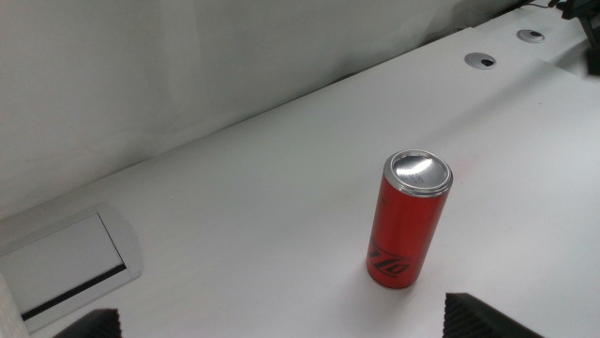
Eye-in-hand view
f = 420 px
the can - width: 49 mm
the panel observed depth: 448 mm
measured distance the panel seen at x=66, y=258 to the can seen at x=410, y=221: 356 mm
